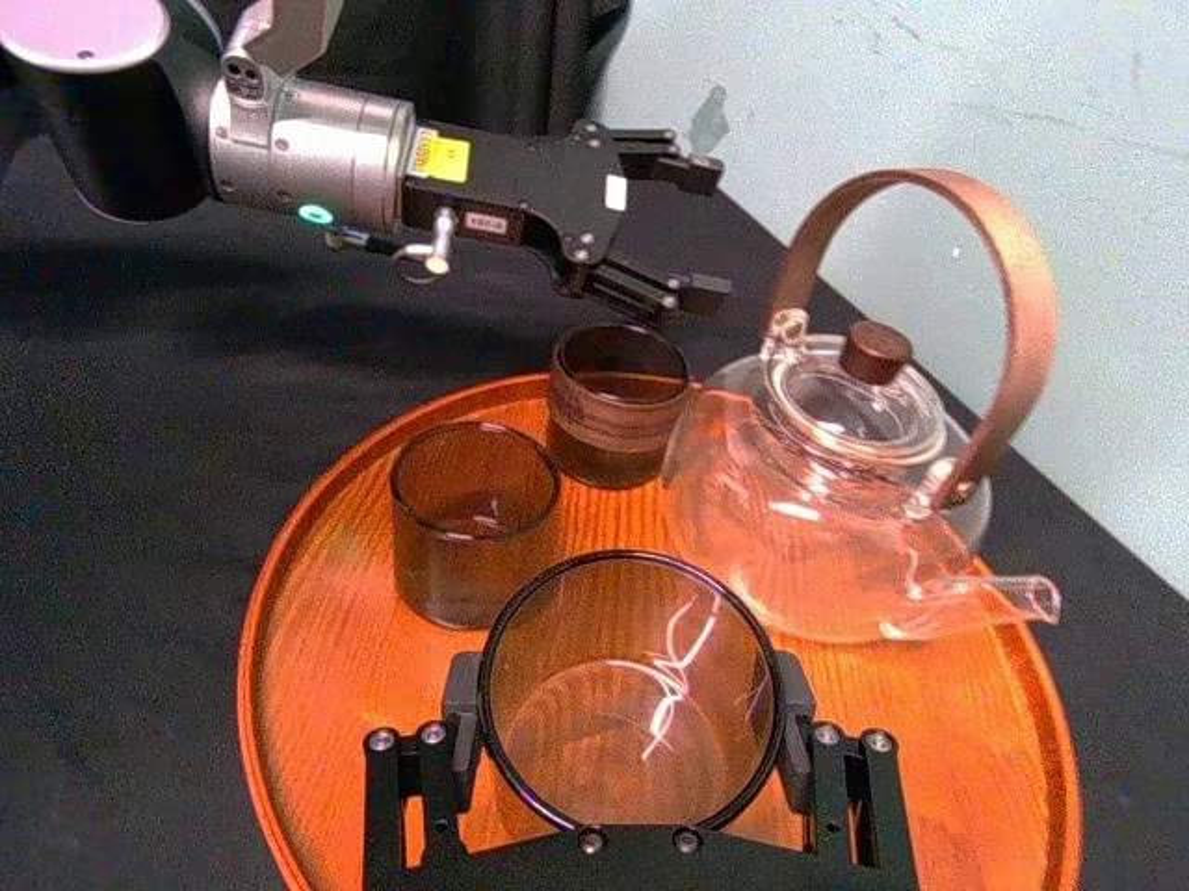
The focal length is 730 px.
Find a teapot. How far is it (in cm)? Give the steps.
Pixel: (823, 483)
Endpoints: (856, 179), (862, 641)
Apparent size = √((862 − 856)² + (641 − 179)²) = 462 px
Real size ≈ 18.5 cm
Depth = focal length × real size ÷ apparent size = 730 × 18.5 ÷ 462 = 29.2 cm
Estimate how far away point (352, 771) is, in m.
0.249
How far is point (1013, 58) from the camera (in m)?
0.443
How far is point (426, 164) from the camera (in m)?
0.317
